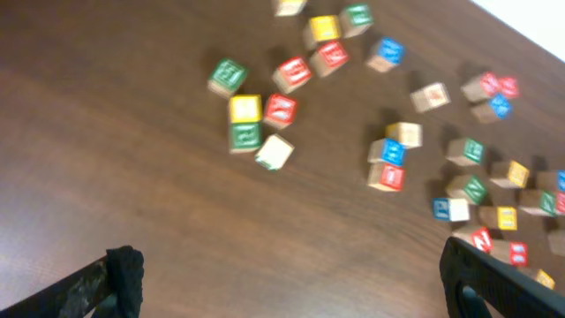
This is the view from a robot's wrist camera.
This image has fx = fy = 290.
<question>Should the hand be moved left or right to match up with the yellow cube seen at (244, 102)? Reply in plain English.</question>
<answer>Hmm, left.</answer>
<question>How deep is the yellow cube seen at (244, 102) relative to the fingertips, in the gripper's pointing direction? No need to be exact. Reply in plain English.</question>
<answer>About 255 mm along the axis.</answer>
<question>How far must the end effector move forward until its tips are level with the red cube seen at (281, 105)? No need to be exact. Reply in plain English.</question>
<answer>264 mm from the fingertips.</answer>
